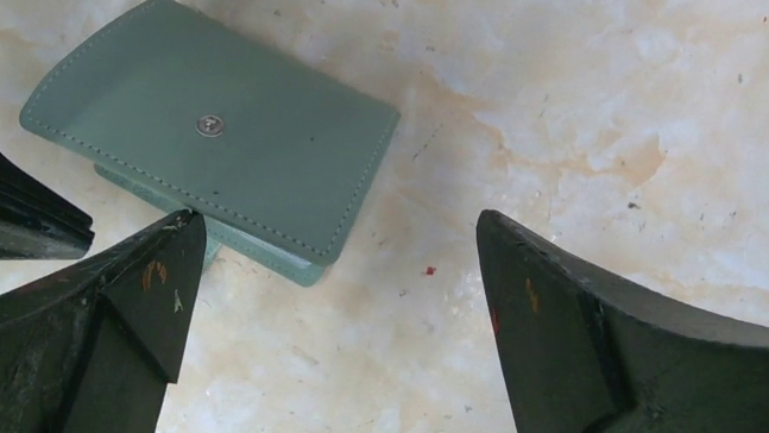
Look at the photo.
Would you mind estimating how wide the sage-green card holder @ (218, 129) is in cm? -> 10.2 cm
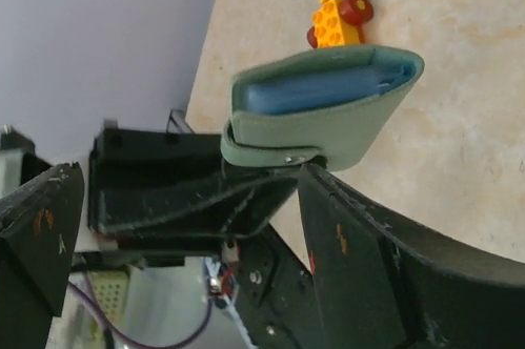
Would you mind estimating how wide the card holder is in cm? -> 7.2 cm
